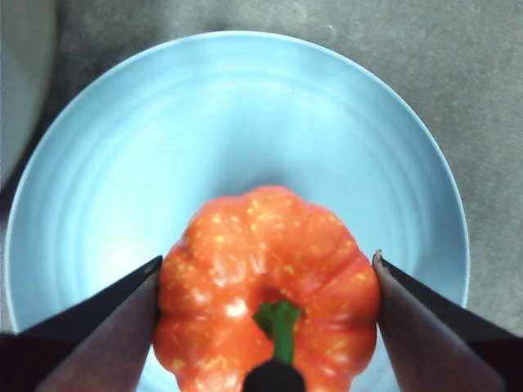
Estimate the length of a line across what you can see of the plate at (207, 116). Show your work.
Real size ~ 18.6 cm
Edge pixels: (17, 187), (444, 161)
Size in pixels = sqrt((444 - 17)**2 + (187 - 161)**2) = 428 px
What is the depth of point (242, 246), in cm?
10.7
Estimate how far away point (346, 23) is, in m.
0.198
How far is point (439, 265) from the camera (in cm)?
17.8
